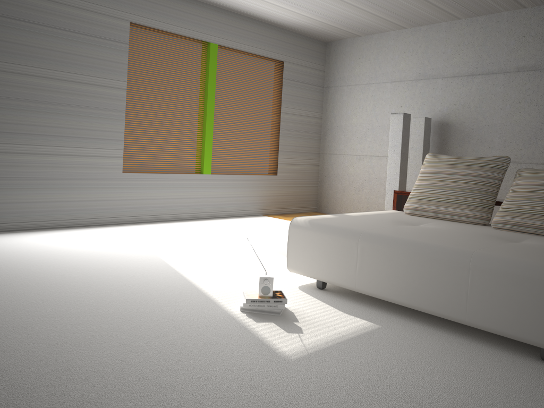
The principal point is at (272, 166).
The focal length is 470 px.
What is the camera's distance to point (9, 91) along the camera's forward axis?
5.08 metres

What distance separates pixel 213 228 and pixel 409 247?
362cm

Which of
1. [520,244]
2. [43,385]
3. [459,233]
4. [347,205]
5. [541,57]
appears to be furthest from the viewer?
[347,205]

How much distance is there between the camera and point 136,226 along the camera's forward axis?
5.97 m

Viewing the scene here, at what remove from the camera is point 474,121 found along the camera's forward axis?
6.67 metres

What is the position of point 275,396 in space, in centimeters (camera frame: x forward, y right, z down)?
(196, 1, 96)

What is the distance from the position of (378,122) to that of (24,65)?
5235mm

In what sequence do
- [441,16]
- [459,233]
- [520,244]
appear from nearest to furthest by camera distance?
[520,244]
[459,233]
[441,16]

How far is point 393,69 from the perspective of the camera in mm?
7631

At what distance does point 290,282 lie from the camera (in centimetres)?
373

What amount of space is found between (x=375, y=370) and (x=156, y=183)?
184 inches

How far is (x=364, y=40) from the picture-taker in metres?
8.07

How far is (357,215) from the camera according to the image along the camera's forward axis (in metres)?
4.13

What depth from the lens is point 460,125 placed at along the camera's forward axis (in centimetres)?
681

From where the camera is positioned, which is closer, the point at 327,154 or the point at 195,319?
the point at 195,319

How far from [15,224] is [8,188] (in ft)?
1.33

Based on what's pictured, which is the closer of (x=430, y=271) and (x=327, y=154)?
(x=430, y=271)

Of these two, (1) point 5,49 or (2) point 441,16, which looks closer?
(1) point 5,49

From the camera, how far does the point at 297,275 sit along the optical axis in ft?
13.0

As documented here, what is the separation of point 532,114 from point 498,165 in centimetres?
257

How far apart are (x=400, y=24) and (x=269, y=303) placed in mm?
5646

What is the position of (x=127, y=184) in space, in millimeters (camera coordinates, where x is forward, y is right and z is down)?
(6094, -1872, 236)

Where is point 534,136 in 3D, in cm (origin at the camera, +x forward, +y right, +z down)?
(611, 341, -39)
